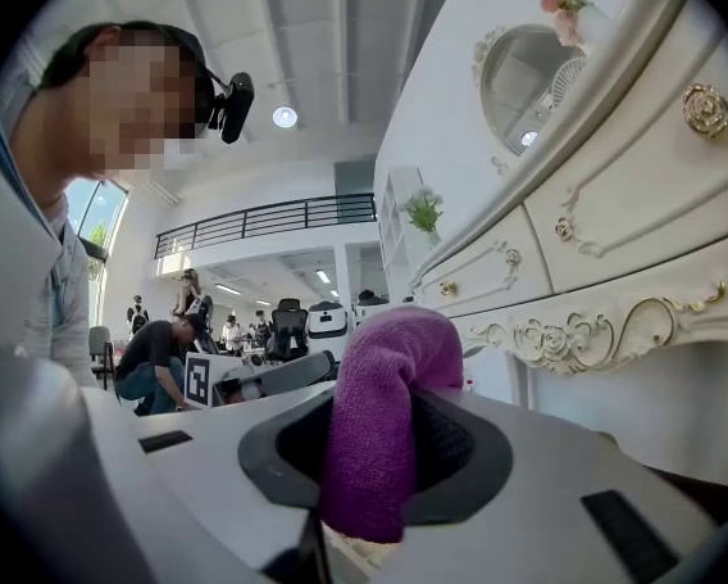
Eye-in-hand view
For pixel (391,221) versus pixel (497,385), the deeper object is pixel (391,221).
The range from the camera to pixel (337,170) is 4.16m.
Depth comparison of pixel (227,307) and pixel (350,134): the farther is pixel (227,307).
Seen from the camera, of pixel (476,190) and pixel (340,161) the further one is pixel (340,161).
